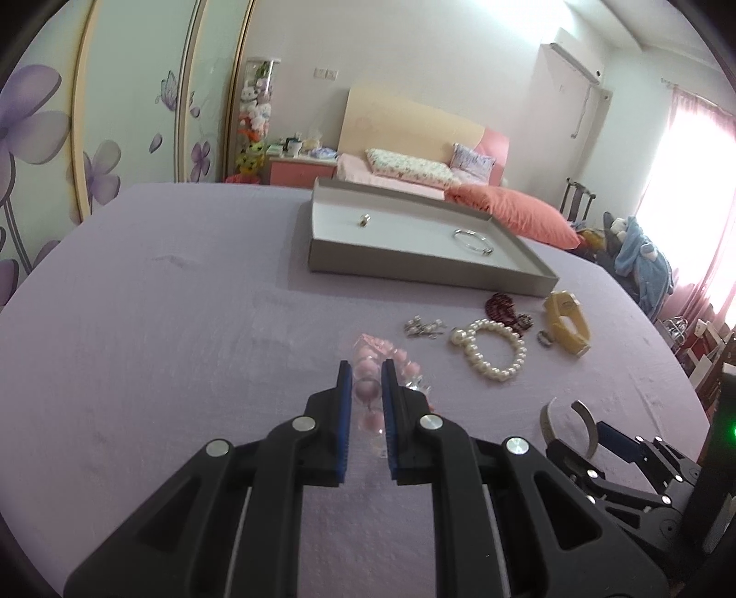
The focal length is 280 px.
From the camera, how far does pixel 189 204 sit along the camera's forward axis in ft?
1.059

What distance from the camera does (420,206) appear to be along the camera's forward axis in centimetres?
44.6

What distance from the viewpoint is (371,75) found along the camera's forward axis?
1642 millimetres

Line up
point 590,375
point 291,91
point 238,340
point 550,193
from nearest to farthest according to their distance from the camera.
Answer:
point 238,340 → point 590,375 → point 291,91 → point 550,193

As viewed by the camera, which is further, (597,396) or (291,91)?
(291,91)

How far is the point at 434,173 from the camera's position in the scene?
178.5cm

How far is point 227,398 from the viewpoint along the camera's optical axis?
146 millimetres

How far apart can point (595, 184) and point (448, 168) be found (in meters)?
1.777

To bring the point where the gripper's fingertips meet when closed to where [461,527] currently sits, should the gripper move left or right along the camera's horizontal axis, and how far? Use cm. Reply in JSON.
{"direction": "right", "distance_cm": 1.8}

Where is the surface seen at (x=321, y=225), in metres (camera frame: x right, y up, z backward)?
(-0.056, 0.093, -0.341)

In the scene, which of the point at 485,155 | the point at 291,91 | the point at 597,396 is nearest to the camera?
the point at 597,396

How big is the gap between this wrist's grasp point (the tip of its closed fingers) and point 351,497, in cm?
6.8

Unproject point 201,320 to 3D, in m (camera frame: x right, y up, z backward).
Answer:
(-0.123, -0.015, -0.185)

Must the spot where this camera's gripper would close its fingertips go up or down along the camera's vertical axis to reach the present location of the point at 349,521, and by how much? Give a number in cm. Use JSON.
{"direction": "down", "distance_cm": 7.5}

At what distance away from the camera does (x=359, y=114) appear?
5.856 ft

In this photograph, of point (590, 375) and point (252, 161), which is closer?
point (590, 375)

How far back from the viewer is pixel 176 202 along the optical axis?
0.323 metres

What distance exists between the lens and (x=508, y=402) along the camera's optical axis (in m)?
0.189

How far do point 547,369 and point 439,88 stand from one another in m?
2.373

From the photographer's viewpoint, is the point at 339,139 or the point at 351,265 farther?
the point at 339,139

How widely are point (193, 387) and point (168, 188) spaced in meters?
0.391

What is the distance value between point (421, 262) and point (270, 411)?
193 millimetres

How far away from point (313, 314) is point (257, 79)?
2.028 metres

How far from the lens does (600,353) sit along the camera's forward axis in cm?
27.4

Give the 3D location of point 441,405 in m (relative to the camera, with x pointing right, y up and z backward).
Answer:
(0.050, -0.071, -0.178)

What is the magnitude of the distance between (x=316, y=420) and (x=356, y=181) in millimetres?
1630

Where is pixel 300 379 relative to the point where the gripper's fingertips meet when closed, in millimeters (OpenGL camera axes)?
(-42, -15, -41)
